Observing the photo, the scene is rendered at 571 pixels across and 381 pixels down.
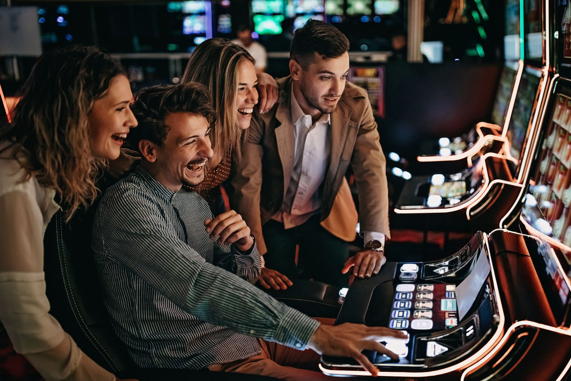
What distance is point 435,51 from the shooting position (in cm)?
429

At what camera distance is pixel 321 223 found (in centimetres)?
183

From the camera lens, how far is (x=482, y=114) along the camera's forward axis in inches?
113

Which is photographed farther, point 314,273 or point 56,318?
point 314,273

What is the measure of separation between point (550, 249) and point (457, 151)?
1.55m

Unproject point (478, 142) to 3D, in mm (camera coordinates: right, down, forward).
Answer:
(889, -222, 2547)

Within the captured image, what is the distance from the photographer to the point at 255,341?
137 centimetres

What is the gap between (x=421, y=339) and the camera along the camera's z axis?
1093 millimetres

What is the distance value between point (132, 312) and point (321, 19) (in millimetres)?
5967

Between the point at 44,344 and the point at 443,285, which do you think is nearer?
the point at 44,344

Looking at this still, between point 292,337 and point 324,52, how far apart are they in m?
0.75

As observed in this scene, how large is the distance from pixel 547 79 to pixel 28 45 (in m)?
4.63

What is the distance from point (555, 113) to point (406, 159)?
1017 mm

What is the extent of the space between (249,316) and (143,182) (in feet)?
1.33

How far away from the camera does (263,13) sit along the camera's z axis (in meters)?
6.89

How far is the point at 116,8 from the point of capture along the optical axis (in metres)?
7.32

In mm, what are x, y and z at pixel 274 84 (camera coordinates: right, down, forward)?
(-34, -320, 1667)

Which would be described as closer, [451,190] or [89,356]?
[89,356]

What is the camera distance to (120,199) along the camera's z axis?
117 centimetres

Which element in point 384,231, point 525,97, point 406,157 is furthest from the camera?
point 406,157

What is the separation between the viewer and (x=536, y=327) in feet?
3.15

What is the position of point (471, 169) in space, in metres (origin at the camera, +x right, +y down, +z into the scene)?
(0.83, -0.09, 2.45)

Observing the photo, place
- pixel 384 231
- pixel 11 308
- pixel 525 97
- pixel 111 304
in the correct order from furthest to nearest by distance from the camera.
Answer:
pixel 525 97
pixel 384 231
pixel 111 304
pixel 11 308
